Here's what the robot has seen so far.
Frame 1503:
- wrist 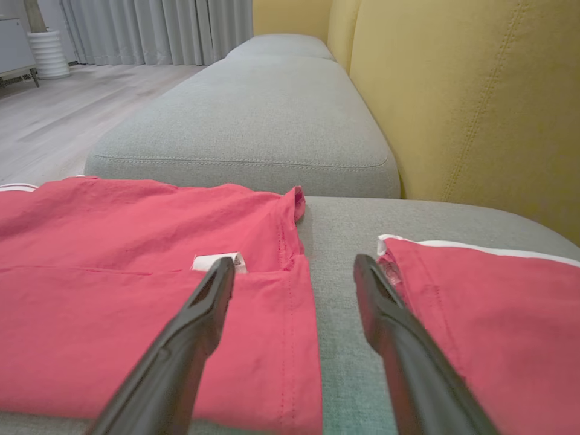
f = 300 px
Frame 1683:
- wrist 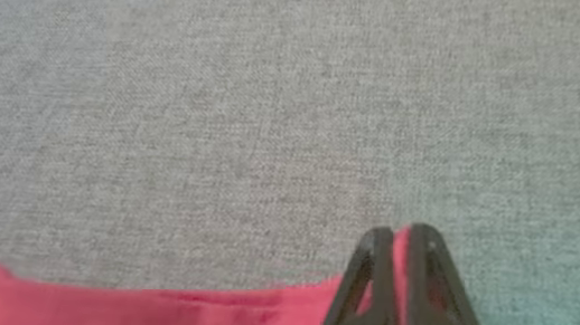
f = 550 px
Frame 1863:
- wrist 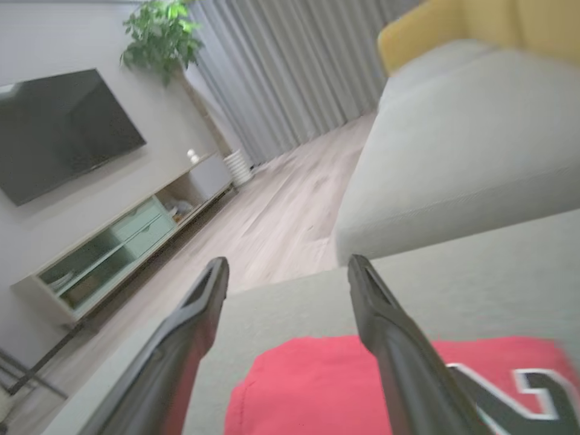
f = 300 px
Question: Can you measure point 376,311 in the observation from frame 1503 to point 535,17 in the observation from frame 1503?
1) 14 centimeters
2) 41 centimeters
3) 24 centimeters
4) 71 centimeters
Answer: 2

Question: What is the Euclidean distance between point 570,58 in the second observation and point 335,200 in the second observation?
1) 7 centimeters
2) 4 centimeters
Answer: 1

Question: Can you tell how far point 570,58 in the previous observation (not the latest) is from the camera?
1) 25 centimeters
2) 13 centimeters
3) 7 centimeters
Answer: 2

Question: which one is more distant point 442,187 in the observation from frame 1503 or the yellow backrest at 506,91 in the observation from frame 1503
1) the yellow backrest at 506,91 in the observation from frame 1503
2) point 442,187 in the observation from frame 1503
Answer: 2

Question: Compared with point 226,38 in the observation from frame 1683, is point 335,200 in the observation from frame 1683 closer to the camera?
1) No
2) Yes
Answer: 2

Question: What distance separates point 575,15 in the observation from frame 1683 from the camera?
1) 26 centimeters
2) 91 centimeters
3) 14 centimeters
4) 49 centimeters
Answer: 3

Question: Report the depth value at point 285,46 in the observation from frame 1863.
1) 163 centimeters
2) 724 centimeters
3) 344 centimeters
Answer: 3

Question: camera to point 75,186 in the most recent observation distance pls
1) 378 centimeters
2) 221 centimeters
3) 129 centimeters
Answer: 2

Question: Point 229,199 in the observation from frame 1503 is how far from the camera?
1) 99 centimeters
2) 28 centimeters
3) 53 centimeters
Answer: 2

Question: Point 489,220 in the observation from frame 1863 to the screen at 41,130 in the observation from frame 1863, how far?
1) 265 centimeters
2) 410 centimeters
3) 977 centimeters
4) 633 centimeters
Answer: 1

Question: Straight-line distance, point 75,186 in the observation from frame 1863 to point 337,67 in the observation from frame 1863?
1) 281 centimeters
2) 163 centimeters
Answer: 1

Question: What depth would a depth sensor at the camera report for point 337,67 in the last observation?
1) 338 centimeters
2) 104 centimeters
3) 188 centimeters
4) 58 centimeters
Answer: 1

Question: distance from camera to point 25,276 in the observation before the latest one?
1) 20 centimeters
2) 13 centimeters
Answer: 2

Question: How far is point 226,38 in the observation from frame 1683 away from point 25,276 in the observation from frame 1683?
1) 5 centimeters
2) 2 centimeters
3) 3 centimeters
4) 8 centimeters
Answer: 4

